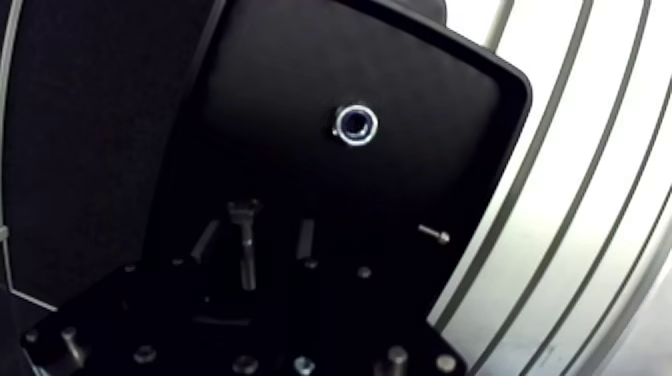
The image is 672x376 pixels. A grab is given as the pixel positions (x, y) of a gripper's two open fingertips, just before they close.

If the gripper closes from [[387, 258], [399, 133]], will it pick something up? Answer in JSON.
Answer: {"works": false, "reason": "misses"}

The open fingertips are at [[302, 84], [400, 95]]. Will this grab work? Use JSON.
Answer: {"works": false, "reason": "slips"}

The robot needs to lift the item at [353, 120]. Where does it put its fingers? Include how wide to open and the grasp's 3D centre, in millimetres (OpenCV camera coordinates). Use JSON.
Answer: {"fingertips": [[321, 154], [381, 88]], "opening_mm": 41, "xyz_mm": [8, -35, 171]}

